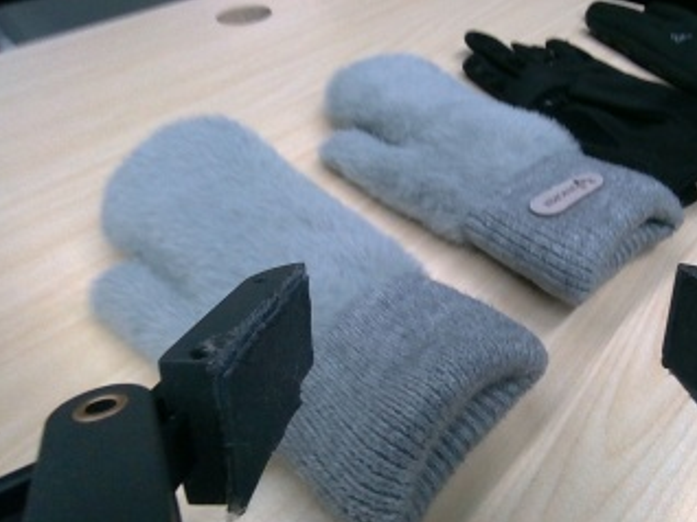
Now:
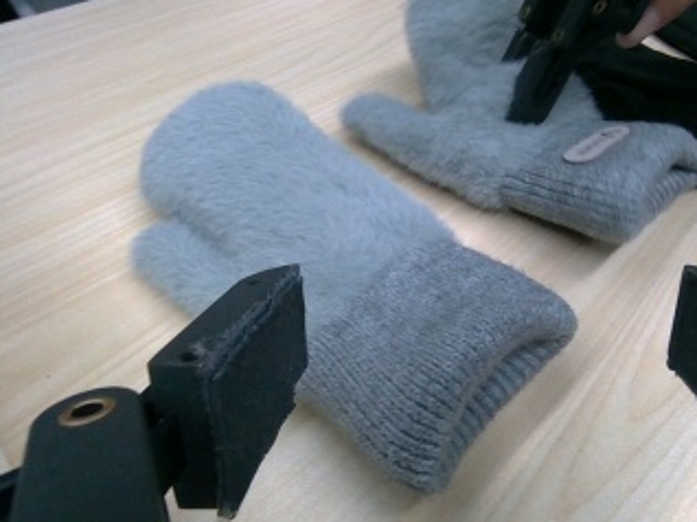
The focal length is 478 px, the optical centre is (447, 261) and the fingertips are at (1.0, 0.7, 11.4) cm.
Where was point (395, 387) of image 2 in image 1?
[355, 435]
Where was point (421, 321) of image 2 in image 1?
[385, 362]
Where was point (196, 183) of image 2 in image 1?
[158, 221]
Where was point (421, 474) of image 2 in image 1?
out of view
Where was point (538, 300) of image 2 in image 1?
[505, 337]
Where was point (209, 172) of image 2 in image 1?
[171, 210]
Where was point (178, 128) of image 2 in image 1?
[141, 165]
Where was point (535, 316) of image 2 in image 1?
[502, 354]
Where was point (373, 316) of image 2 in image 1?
[336, 358]
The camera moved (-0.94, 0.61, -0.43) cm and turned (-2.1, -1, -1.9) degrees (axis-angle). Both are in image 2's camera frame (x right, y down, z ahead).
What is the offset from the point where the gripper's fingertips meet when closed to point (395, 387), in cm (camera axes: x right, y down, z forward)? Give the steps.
In image 1: (355, 435)
Lens distortion: small
Without the rotation = (355, 435) rotated by (2.1, 1, 1.9) degrees = (359, 412)
Shift in x = 359 - 395 = -36 px
Pixels from centre = 359 - 447 = -88 px
Depth = (focal length * move right - pixels from centre * move ahead) / shift = (478 * (-0.94) - (-88) * (-0.43)) / (-36) = (-449.32 - 37.84) / (-36) = -487.16 / (-36) = 13.5 cm
Right of the camera = (x - centre x) * depth / focal length = (395 - 447) * 13.5 / 478 = -1.5 cm
Down from the camera = (y - centre y) * depth / focal length = (387 - 261) * 13.5 / 478 = 3.6 cm
Offset = (right, down, depth) - fingertips = (-1.5, 3.6, 13.5) - (1.0, 0.7, 11.4) = (-2.5, 2.9, 2.1) cm
Would the fingertips close on that exact spot? no
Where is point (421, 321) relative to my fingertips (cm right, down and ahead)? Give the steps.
In image 1: (385, 362)
Lens distortion: small
Without the rotation = (385, 362) rotated by (2.1, 1, 1.9) degrees = (391, 342)
Shift in x = 391 - 421 = -30 px
Pixels from centre = 391 - 447 = -56 px
Depth = (focal length * move right - pixels from centre * move ahead) / shift = (478 * (-0.94) - (-56) * (-0.43)) / (-30) = (-449.32 - 24.08) / (-30) = -473.4 / (-30) = 15.8 cm
Right of the camera = (x - centre x) * depth / focal length = (421 - 447) * 15.8 / 478 = -0.9 cm
Down from the camera = (y - centre y) * depth / focal length = (321 - 261) * 15.8 / 478 = 2.0 cm
Offset = (right, down, depth) - fingertips = (-0.9, 2.0, 15.8) - (1.0, 0.7, 11.4) = (-1.9, 1.3, 4.4) cm
Would the fingertips close on that exact spot? no
